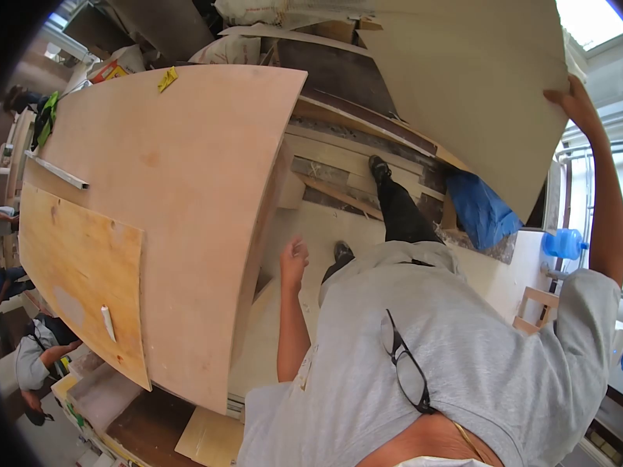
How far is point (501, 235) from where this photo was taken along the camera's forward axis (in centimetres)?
98.7

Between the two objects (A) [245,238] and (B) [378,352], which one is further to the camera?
(A) [245,238]

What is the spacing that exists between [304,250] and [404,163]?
3.389ft

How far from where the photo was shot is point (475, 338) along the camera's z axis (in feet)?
0.613

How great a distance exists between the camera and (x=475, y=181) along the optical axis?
1097 millimetres

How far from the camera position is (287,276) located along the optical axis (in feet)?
1.902

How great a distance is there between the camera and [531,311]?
137.4cm

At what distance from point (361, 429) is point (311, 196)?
52.91 inches

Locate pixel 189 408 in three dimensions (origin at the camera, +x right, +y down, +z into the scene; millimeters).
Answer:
(-1059, 1407, 1380)

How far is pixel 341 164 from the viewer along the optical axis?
1.408 meters

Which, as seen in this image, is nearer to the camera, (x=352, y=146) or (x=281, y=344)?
(x=281, y=344)

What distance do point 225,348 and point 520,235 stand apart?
2.028 metres

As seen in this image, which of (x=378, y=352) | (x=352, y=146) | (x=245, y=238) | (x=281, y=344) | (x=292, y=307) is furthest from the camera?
(x=352, y=146)

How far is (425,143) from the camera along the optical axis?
1130 mm

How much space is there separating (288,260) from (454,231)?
1112 mm

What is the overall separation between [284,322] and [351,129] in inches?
49.64

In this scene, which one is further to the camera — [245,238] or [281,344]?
[245,238]

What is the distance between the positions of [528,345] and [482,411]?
99mm

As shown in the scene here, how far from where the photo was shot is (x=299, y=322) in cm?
53.4

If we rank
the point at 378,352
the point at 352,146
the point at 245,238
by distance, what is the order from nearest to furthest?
the point at 378,352 < the point at 245,238 < the point at 352,146

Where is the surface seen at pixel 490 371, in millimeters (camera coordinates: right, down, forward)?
(158, 124, 142)

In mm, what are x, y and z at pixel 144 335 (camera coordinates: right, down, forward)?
(-655, 375, 687)

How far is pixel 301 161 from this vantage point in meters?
1.443
